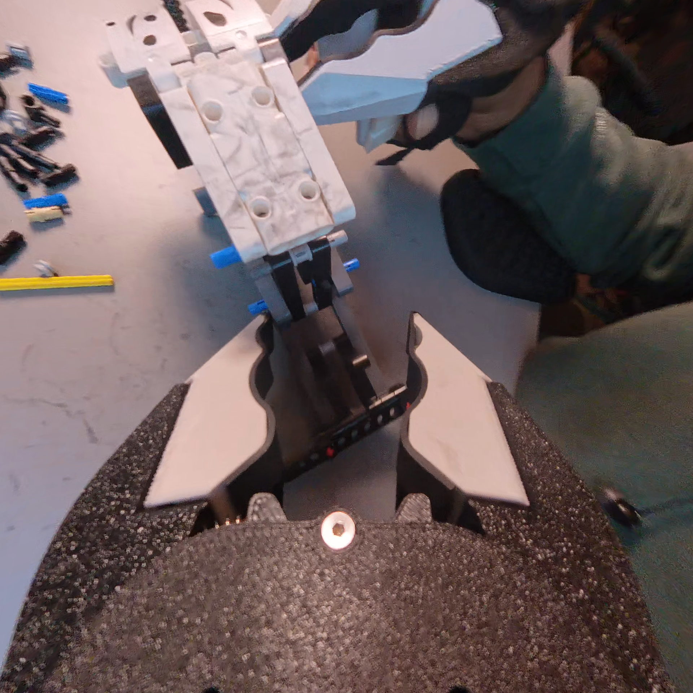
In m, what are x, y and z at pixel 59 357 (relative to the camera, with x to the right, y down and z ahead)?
(-0.124, 0.005, 0.126)

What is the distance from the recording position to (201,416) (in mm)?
80

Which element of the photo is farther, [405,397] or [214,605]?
[405,397]

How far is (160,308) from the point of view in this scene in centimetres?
14.8

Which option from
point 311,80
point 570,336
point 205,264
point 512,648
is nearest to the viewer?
point 512,648

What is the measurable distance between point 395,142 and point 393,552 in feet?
0.856

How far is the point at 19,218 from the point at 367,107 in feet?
0.539

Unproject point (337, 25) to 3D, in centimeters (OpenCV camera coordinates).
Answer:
(-0.4, -13.7, 12.4)

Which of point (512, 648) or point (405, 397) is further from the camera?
point (405, 397)

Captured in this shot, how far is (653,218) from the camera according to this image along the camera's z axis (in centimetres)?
26.0

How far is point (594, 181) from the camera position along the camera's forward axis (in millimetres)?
245

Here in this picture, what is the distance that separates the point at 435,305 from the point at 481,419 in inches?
6.62

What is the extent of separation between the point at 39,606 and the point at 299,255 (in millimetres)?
100

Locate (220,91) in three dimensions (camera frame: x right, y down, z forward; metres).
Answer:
(-0.039, -0.078, 0.089)

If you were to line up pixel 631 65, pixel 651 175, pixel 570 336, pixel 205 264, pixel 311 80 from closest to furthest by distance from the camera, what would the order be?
pixel 311 80 → pixel 205 264 → pixel 651 175 → pixel 570 336 → pixel 631 65

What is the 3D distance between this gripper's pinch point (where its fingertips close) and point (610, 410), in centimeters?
18.5

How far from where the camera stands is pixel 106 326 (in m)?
0.136

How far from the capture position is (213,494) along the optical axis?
61 millimetres

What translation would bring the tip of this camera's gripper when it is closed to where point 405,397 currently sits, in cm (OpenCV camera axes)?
(2.9, 3.9, -1.0)

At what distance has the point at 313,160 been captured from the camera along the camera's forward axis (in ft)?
0.307

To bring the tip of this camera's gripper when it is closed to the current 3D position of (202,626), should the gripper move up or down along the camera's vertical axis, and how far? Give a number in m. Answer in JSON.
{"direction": "down", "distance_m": 0.054}

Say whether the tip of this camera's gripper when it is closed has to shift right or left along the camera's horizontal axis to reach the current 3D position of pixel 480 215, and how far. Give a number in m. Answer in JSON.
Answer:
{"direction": "right", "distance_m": 0.120}

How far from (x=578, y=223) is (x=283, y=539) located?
348 mm

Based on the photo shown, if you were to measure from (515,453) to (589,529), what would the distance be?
18 mm

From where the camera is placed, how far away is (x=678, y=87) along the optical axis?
30.17 inches

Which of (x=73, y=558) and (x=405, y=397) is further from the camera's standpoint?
(x=405, y=397)

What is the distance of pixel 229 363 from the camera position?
0.100 meters
